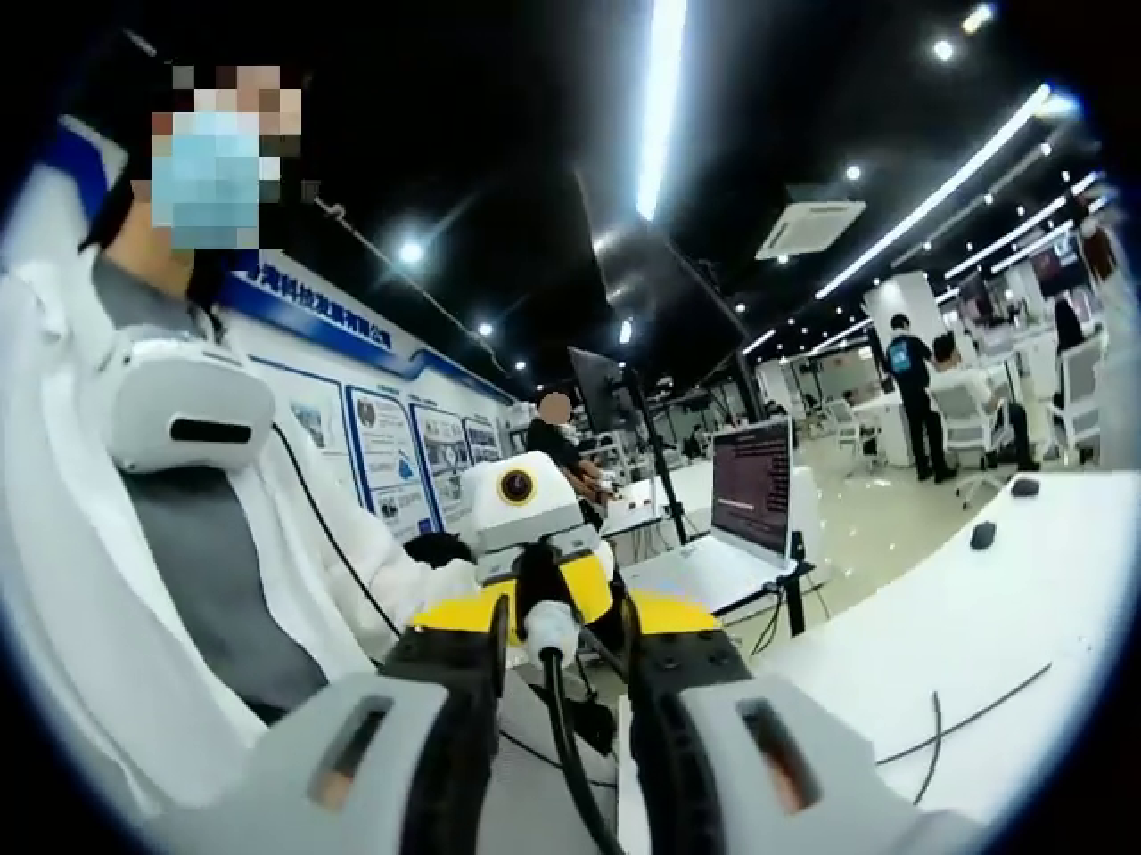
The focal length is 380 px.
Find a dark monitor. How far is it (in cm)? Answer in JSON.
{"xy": [608, 401], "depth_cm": 157.2}
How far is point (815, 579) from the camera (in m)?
1.77
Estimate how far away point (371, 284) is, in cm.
251.7
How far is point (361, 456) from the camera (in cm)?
190.4
